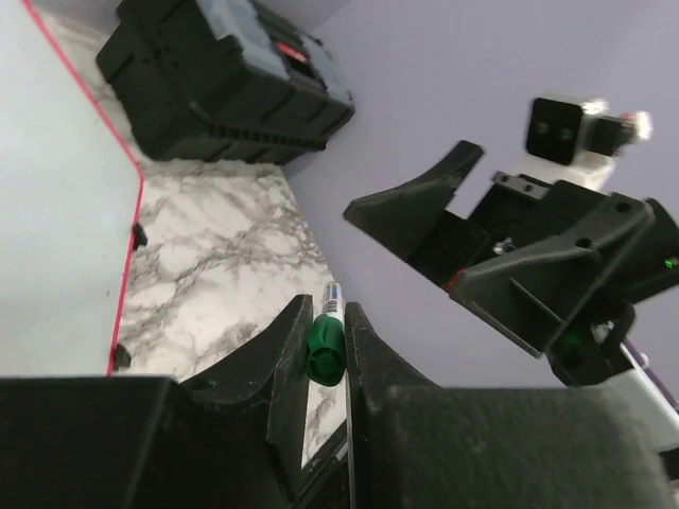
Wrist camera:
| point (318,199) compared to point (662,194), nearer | Point (662,194). |
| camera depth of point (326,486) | 59cm. |
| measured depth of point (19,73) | 33cm. |
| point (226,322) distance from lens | 58cm. |
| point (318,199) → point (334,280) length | 18cm. |
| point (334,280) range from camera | 91cm. |
